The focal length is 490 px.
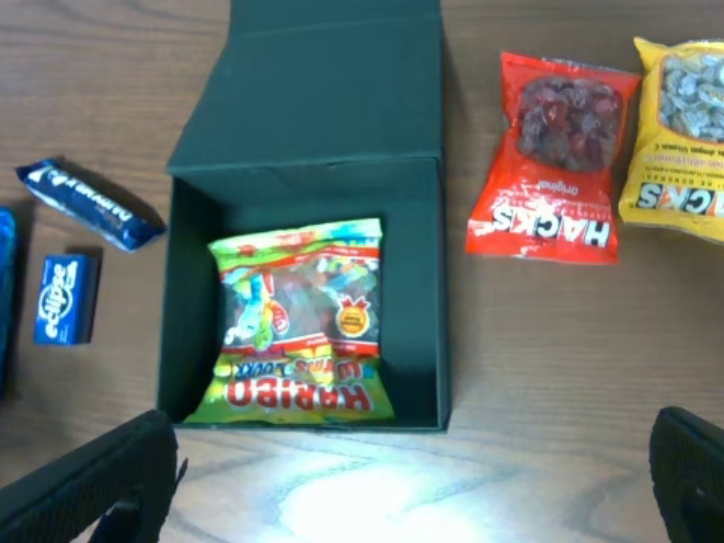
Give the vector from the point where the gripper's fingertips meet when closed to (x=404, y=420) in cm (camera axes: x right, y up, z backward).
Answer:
(2.3, -7.3, -25.8)

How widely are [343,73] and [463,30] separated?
119 mm

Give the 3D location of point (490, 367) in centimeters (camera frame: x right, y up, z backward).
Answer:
(10.1, -7.5, -37.5)

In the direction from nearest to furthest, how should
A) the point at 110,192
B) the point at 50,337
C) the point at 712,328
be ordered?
the point at 712,328
the point at 50,337
the point at 110,192

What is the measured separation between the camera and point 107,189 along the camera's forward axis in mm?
474

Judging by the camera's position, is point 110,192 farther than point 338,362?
Yes

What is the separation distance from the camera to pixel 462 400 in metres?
0.376

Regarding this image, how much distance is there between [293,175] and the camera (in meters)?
0.365

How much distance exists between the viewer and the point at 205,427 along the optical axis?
336 mm

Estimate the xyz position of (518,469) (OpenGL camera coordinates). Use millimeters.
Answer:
(118, -149, -359)

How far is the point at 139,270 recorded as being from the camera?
0.454 metres

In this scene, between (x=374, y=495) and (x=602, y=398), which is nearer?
(x=602, y=398)

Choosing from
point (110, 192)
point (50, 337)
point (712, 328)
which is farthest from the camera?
point (110, 192)

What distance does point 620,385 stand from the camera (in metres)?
0.352

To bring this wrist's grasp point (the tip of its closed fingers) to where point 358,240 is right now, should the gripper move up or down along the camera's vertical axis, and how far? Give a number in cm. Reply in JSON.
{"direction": "up", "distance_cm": 5.9}

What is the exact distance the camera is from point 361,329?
384mm

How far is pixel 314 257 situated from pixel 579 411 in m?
0.236

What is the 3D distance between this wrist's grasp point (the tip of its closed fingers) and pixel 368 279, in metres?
0.296

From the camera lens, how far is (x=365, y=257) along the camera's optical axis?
391 millimetres

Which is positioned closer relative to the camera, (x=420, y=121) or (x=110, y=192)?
(x=420, y=121)

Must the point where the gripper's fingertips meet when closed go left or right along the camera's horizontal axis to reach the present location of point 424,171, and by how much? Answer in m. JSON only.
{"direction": "right", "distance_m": 0.037}

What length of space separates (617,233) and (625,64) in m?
0.146

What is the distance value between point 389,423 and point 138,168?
13.06 inches

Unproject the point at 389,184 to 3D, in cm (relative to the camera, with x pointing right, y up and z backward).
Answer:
(2.2, 6.7, -37.5)

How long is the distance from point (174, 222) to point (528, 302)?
0.275 meters

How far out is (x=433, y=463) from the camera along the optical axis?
373 millimetres

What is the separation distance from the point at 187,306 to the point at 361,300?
5.17 inches
